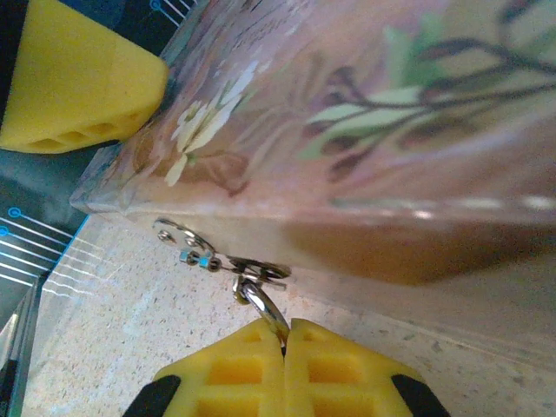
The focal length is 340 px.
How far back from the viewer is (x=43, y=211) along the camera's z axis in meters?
0.592

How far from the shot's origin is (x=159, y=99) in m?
0.113

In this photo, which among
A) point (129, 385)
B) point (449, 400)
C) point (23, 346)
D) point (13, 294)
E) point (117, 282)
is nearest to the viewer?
point (449, 400)

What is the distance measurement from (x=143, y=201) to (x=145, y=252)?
0.788ft

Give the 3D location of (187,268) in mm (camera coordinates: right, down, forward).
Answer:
(-63, 39, 233)

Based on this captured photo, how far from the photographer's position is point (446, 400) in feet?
0.302

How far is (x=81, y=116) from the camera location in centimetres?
11.4

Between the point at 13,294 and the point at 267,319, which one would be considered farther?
the point at 13,294

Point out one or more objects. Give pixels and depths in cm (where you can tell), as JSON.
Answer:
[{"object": "key", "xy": [261, 302], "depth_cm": 8.7}, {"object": "padlock", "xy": [185, 241]}]

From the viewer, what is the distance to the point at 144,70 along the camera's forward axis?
0.367 feet

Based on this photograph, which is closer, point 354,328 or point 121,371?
point 354,328

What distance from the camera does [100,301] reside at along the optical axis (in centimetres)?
32.6

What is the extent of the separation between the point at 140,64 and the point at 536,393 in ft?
0.476

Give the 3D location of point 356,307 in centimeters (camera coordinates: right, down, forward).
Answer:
(2.8, 3.5, 12.2)

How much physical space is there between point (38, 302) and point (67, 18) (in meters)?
0.556

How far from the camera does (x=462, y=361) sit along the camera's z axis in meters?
0.094

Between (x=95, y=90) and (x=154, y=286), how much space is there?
0.176 metres

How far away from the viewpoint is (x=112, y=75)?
4.46 inches
